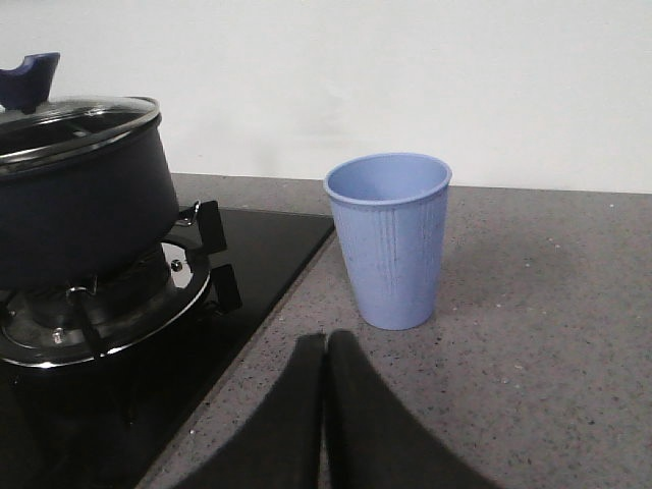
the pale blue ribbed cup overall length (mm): 123
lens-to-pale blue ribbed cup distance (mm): 298
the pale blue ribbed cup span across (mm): 68
